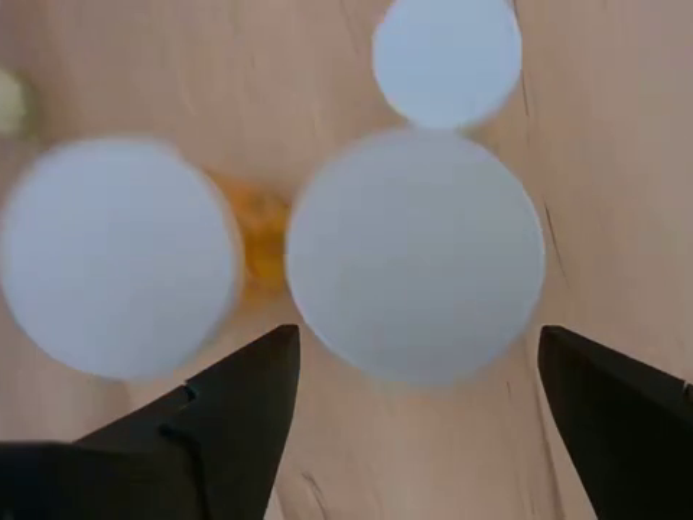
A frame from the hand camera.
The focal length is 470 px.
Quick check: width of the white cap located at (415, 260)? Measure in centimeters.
4.4
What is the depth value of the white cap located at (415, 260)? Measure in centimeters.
8.2
